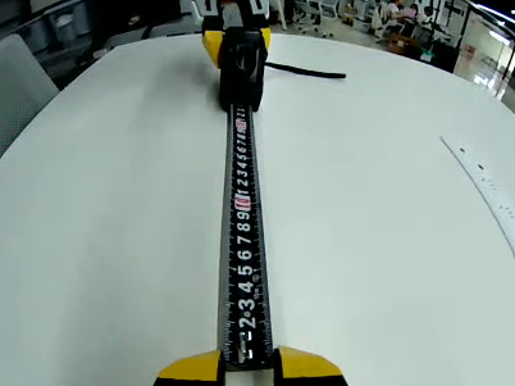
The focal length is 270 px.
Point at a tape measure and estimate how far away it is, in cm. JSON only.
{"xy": [246, 345], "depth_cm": 11.5}
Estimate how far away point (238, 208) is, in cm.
17.1
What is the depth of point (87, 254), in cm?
15.9
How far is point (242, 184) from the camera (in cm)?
18.6
